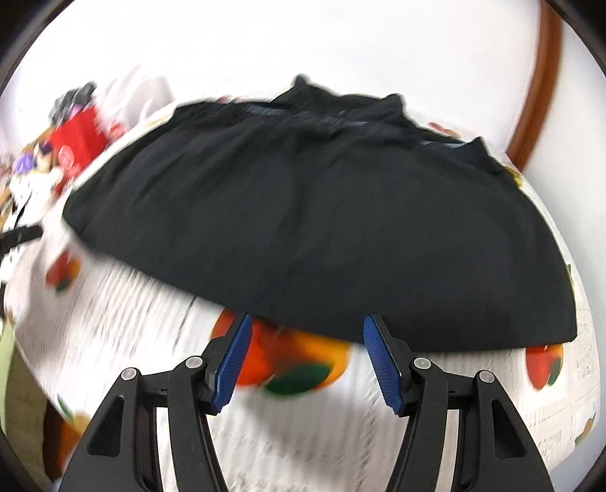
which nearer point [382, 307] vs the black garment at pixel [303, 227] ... point [382, 307]
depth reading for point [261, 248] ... 16.0 cm
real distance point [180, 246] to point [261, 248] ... 6.4 cm
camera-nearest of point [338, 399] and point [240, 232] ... point [338, 399]
